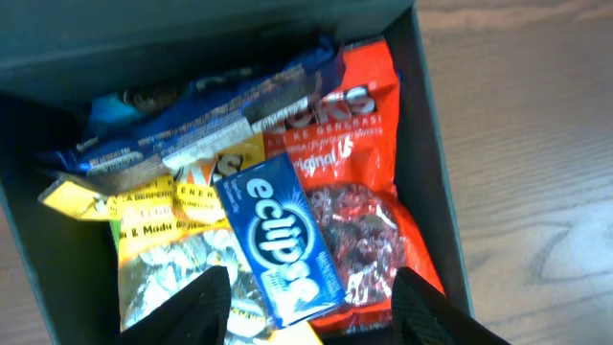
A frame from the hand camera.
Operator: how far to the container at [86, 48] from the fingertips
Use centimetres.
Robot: Distance is 12.3 centimetres.
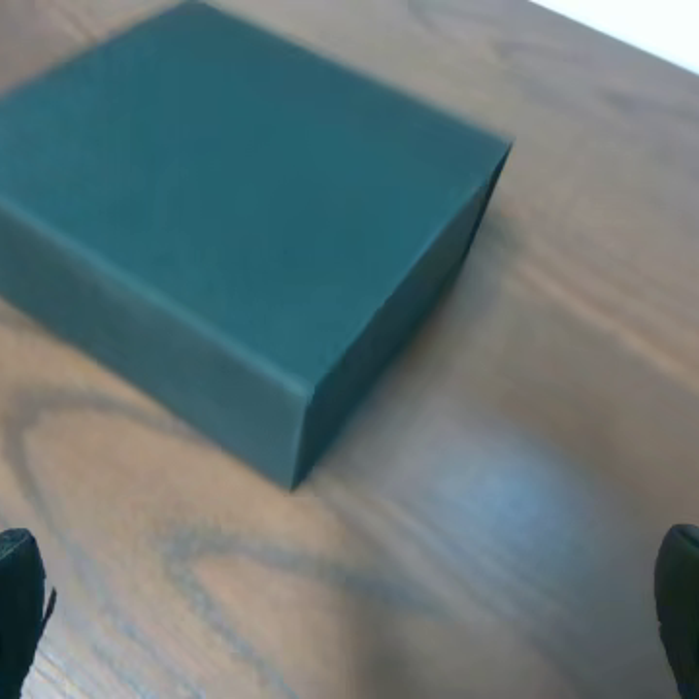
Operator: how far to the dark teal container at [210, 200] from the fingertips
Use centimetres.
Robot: Distance is 19.3 centimetres.
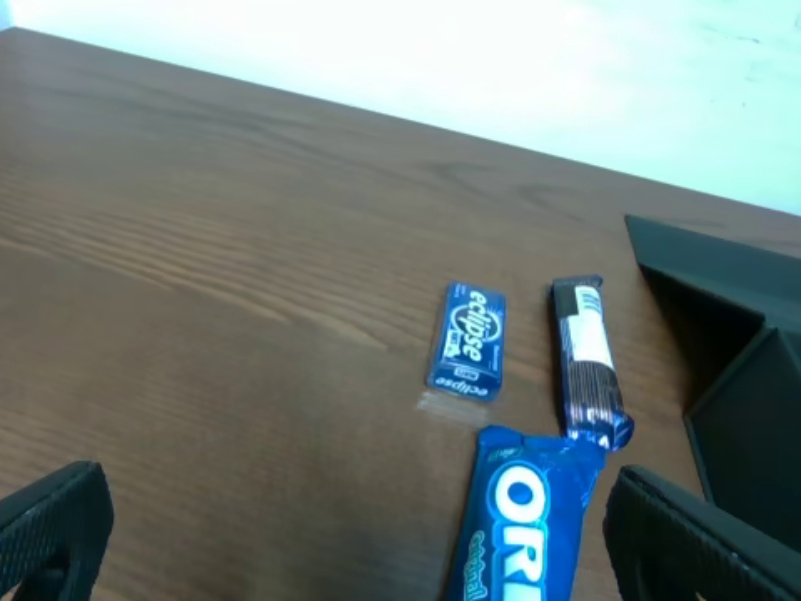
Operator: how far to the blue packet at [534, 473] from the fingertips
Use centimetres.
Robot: Distance is 16.4 centimetres.
